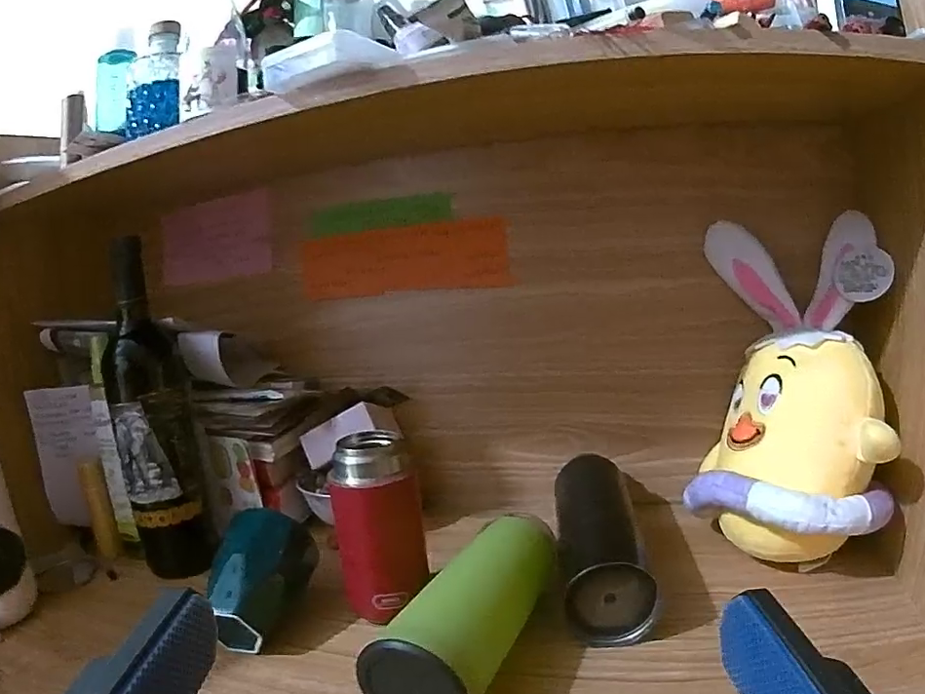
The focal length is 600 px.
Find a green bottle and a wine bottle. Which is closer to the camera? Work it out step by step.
Green bottle: pixel (430, 667), depth ≈ 27.8 cm
Wine bottle: pixel (143, 372), depth ≈ 44.0 cm
Comparison: 27.8 < 44.0
Closer: green bottle
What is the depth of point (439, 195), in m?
0.528
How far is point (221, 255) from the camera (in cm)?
59.5
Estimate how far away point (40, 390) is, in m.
0.491
